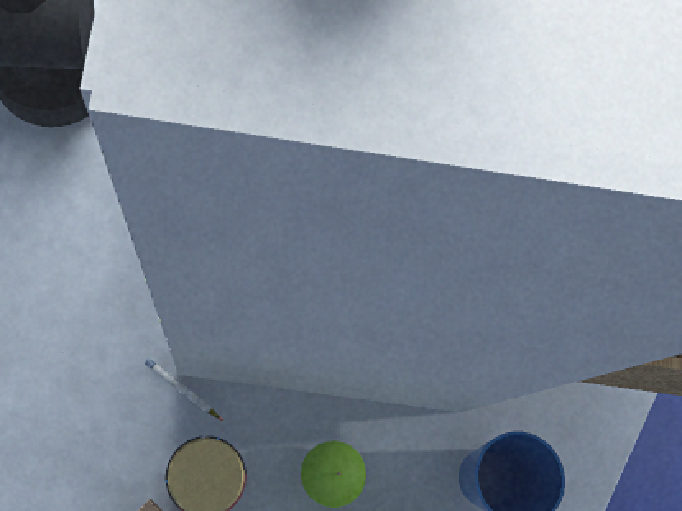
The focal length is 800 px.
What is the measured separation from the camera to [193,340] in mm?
575

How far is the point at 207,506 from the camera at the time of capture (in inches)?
25.13

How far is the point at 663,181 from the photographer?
241mm

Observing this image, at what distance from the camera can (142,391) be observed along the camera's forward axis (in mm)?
770

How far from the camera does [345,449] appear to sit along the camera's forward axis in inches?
29.10

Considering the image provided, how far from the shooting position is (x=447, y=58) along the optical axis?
24.2cm

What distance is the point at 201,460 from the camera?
0.647 metres

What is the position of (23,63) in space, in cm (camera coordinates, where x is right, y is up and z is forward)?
(-29.1, 17.6, 73.1)

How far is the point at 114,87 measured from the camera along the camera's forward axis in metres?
0.223

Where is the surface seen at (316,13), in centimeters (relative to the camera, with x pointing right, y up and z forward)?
(-0.8, 7.0, 24.0)

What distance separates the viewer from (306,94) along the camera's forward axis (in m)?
0.232
